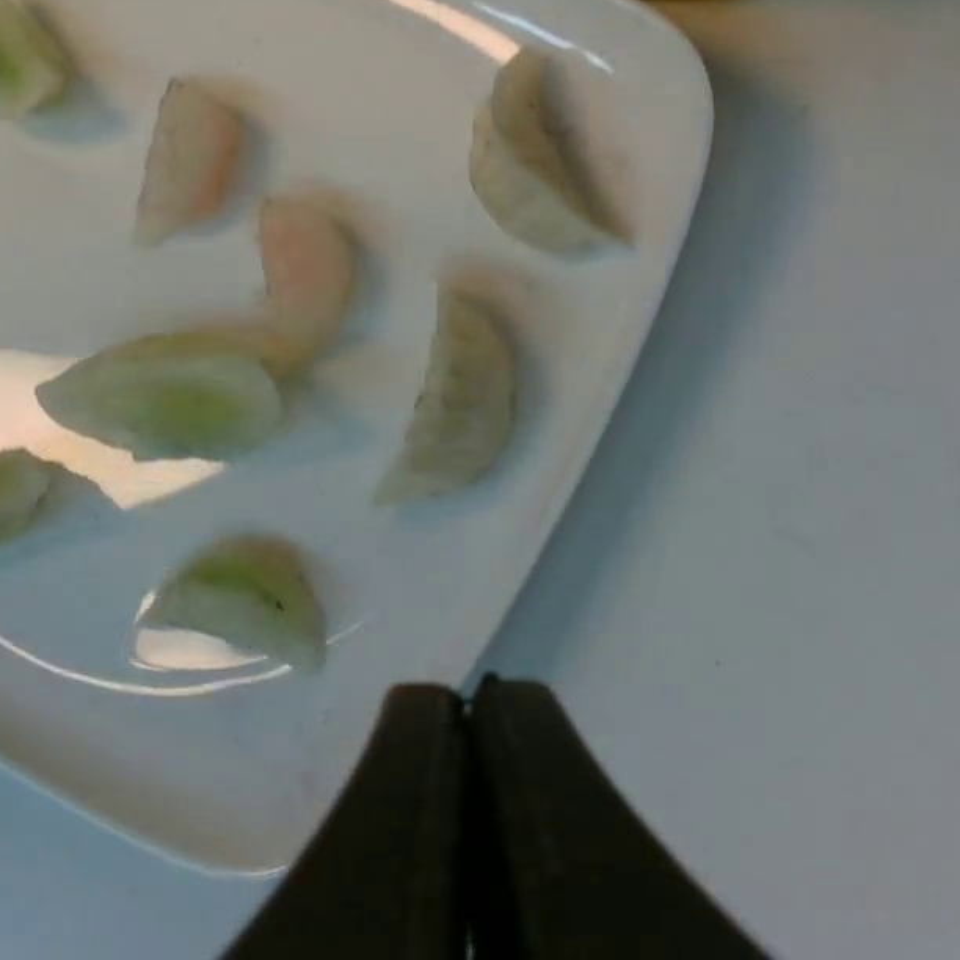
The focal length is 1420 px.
how wide the pale green dumpling at (239, 596) is? No need to be exact. 37mm
Could you estimate how far the pale green dumpling at (239, 596) is from the camera? No need to be exact. 342mm
